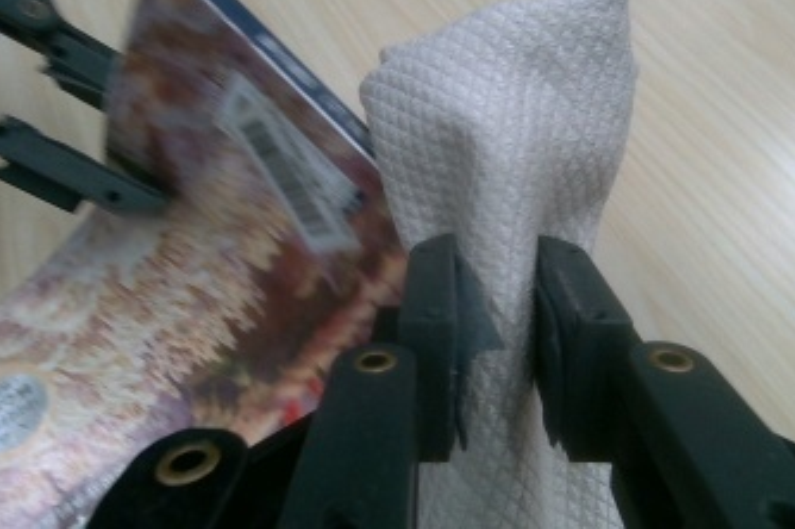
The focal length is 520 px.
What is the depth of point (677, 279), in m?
0.21
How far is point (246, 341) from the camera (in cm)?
16.0
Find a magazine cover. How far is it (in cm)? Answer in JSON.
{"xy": [179, 325], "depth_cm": 16.4}
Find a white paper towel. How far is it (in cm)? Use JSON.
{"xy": [498, 98], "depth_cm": 9.3}
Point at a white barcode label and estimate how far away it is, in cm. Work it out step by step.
Pixel: (315, 189)
Edge pixels: (231, 77), (354, 247)
Span in the image = √((354 − 231)² + (247 − 77)²) = 210 px
Real span ≈ 4.8 cm
Depth = focal length × real span ÷ span in the image = 520 × 4.8 ÷ 210 = 11.9 cm
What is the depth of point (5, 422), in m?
0.17
